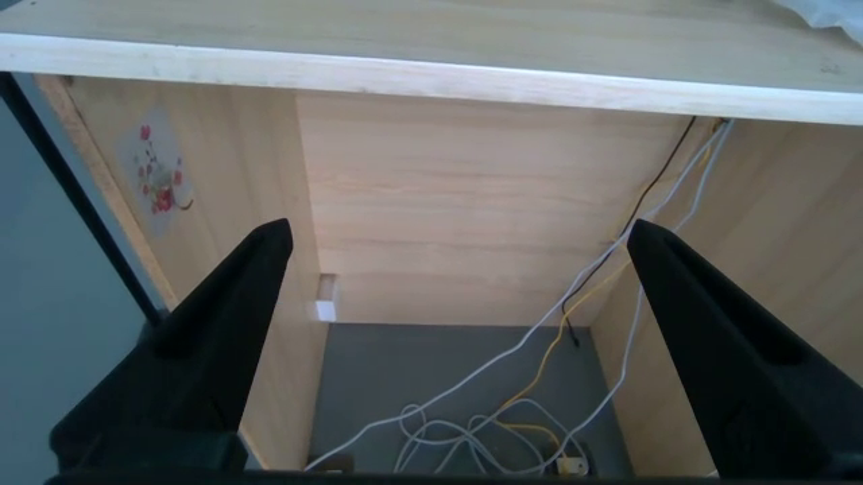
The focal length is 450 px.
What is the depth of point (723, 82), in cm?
23.2
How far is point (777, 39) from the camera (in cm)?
27.0
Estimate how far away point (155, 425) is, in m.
0.070
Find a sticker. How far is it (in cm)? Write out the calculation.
Position in the image: (151, 156)
Endpoints: (139, 124), (172, 216)
Size in the image = sqrt((172 - 139)**2 + (216 - 124)**2) = 98 px
Physical size ~ 7.5 cm
Distance from the camera = focal length * physical size / size in the image = 450 * 7.5 / 98 = 34.4 cm
